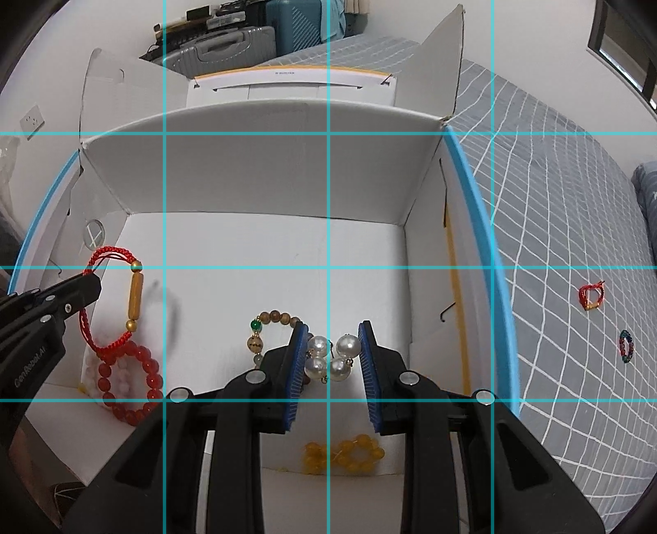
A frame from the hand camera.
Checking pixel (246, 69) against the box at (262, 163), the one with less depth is the box at (262, 163).
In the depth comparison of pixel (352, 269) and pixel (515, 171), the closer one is pixel (352, 269).
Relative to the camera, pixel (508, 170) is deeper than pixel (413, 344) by 0.176 m.
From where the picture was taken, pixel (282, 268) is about 0.212 m away.
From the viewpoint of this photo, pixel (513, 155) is 0.402 m away.
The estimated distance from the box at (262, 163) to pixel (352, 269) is 0.115 m.
